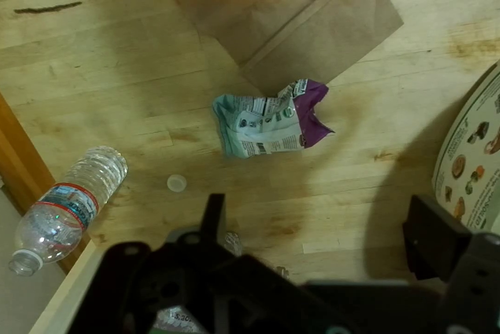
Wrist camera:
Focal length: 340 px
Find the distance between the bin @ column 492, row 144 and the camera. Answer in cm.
33.0 centimeters or so.

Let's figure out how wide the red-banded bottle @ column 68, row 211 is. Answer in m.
Around 0.059 meters, I'd say.

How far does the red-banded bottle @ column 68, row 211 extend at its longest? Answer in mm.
Approximately 194 millimeters.

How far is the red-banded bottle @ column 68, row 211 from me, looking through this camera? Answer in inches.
14.5 inches, roughly.

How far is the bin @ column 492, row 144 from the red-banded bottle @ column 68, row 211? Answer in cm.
They're about 43.9 centimeters apart.

